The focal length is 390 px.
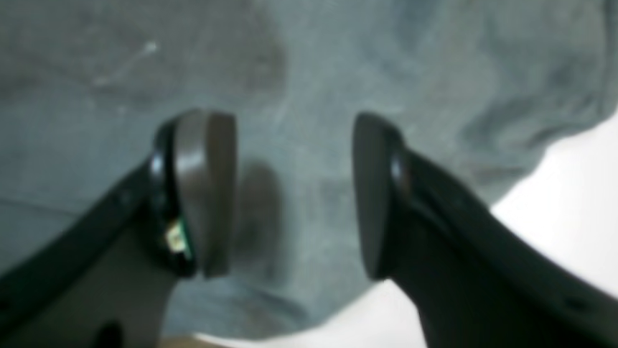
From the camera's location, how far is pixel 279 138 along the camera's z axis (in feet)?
0.438

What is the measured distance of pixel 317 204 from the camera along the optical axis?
0.461ft

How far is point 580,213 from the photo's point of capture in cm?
18.5

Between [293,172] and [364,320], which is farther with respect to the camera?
[364,320]

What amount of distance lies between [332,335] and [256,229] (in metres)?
0.086

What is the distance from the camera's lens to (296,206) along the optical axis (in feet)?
0.457

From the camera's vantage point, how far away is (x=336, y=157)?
0.138m

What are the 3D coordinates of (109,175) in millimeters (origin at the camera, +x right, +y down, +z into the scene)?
(-68, 0, 131)

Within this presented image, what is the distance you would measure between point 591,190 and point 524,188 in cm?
3.4

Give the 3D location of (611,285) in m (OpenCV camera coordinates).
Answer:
(0.156, 0.058, 0.209)

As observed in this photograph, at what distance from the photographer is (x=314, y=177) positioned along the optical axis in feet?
0.453

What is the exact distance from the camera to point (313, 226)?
14.2 centimetres

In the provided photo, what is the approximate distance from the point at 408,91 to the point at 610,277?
162mm

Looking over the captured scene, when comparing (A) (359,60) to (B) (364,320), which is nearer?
(A) (359,60)

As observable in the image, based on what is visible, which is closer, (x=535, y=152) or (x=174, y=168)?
(x=174, y=168)

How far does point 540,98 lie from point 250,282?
12.9cm

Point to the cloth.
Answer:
(120, 54)

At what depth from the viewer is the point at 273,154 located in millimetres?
134
